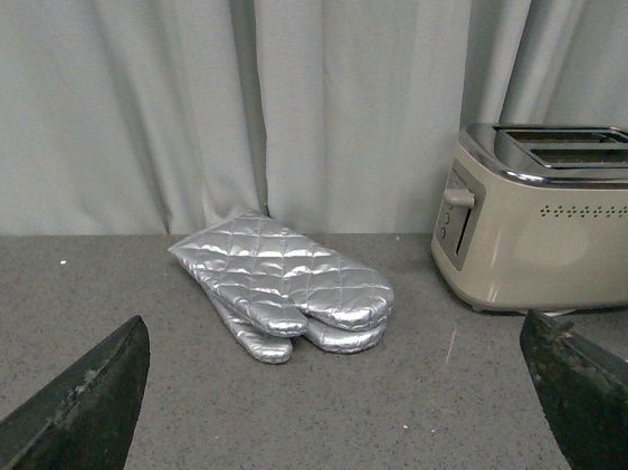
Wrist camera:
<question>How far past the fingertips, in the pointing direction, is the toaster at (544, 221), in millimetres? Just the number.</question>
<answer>323</answer>
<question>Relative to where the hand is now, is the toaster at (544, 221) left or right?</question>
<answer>right</answer>
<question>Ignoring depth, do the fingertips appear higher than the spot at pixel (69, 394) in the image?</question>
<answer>yes</answer>
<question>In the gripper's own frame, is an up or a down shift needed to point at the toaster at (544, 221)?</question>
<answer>down</answer>
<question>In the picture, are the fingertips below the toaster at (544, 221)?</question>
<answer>yes</answer>
